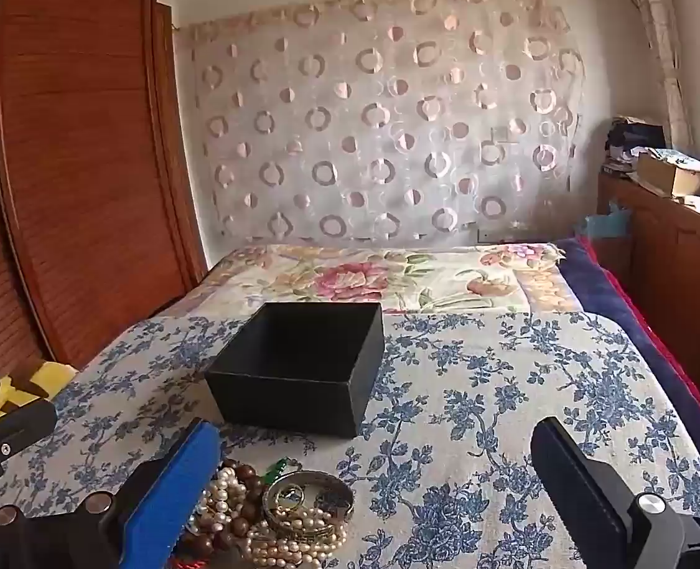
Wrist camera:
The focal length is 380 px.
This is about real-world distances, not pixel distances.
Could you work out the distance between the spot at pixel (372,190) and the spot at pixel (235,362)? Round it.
~6 feet

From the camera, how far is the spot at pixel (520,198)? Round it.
7 feet or so.

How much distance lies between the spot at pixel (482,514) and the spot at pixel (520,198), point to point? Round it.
Looks like 7 feet.

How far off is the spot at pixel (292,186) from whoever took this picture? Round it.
7 feet from the camera.

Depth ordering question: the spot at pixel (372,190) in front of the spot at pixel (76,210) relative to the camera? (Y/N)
N

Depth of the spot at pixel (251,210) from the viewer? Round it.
8 feet, roughly.

